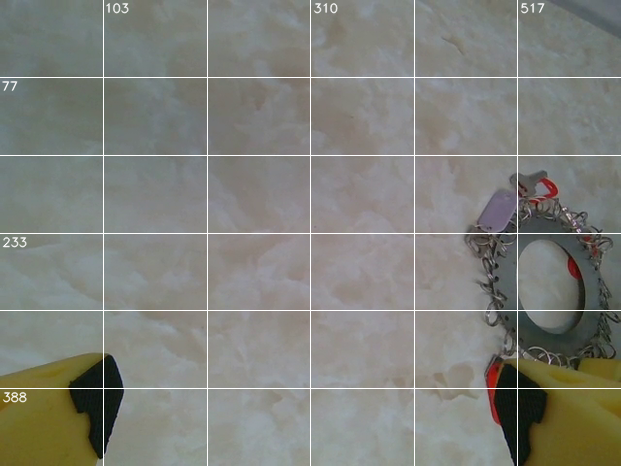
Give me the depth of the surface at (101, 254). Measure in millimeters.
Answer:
226 millimeters.
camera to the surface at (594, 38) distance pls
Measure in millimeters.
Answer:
457 millimeters.
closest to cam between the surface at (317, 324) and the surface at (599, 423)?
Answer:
The surface at (599, 423).
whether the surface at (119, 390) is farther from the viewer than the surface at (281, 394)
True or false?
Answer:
False.
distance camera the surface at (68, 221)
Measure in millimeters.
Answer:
223 millimeters.
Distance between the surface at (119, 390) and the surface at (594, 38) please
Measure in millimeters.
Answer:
605 millimeters.
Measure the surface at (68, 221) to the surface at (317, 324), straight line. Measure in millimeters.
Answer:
170 millimeters.
